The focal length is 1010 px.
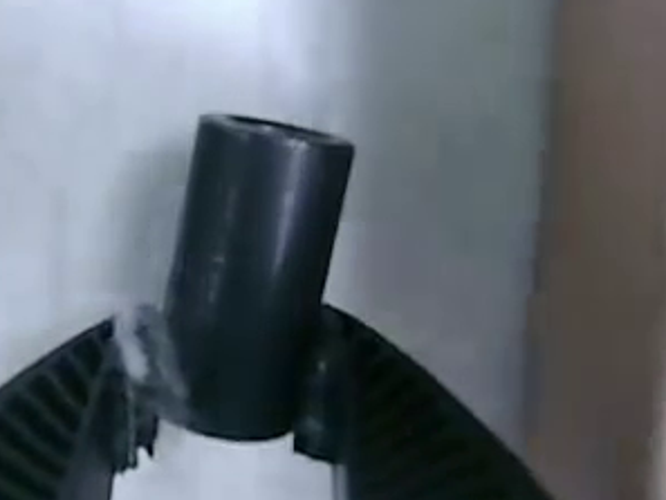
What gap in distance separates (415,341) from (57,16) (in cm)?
6.4

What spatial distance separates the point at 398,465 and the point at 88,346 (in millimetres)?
41

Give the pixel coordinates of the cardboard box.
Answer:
[637, 97]

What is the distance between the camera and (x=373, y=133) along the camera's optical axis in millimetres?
132

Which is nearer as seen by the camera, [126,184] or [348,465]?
[348,465]

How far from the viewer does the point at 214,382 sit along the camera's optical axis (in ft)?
0.386

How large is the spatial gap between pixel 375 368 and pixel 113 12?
5.6 centimetres

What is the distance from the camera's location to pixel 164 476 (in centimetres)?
14.4

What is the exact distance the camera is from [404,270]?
13.7 cm

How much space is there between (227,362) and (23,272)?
37 mm

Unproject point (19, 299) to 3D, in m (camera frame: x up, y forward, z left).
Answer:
(-0.007, 0.137, 0.043)

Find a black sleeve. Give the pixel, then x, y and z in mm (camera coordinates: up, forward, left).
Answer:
[256,258], at (-1, 114, 9)

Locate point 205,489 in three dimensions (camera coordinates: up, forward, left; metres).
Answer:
(-0.034, 0.145, 0.018)

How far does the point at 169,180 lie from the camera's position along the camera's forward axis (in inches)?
5.23

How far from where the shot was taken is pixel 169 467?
14.4 centimetres

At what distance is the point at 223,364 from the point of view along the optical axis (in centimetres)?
11.7

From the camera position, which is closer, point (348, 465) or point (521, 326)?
point (348, 465)

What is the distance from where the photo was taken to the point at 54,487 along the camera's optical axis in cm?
9.7
